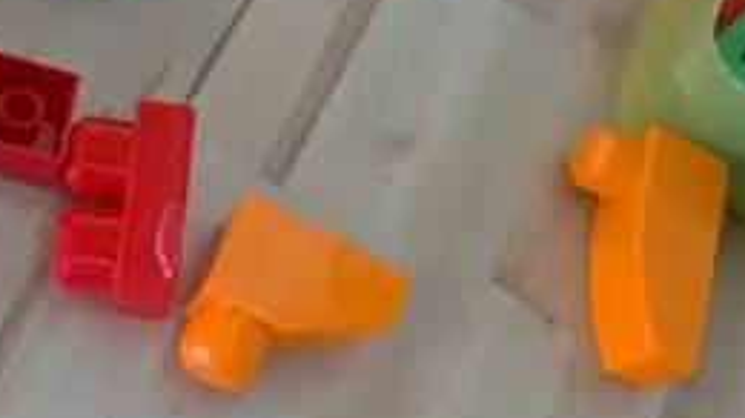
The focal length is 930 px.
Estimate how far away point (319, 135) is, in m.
0.348
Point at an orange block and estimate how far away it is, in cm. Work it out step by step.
Location: (657, 178)
Edges: (649, 130), (649, 382)
Apparent span = 382 - 130 = 252 px
Physical span ≈ 10.0 cm
Distance from the camera = focal length × physical span / apparent span = 930 × 10.0 / 252 = 36.9 cm
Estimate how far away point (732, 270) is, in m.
0.404
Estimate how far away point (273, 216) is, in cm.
29.9
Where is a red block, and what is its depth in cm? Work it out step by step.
Location: (27, 93)
Edges: (5, 172), (33, 60)
Apparent span = √((33 - 5)² + (172 - 60)²) = 115 px
Physical span ≈ 3.7 cm
Distance from the camera = focal length × physical span / apparent span = 930 × 3.7 / 115 = 29.9 cm
